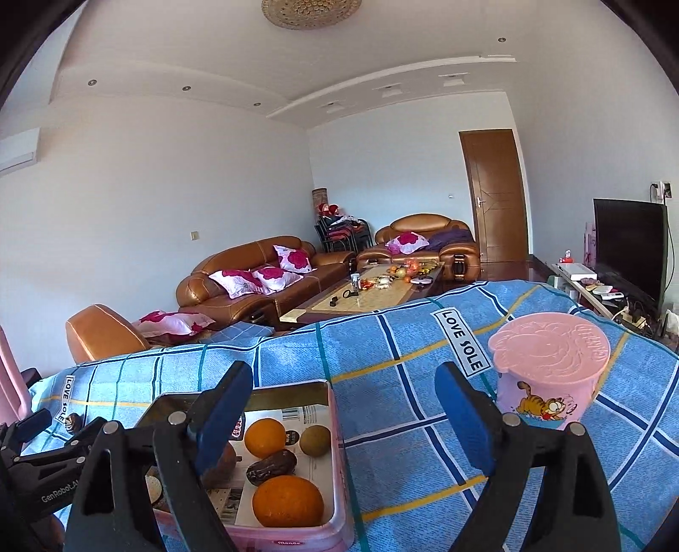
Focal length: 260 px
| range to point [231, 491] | 0.155 metres |
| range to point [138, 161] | 1.729 metres |
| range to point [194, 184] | 2.375 metres |
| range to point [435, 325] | 0.288 metres |
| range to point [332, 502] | 0.144 metres |
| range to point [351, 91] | 2.941 metres |
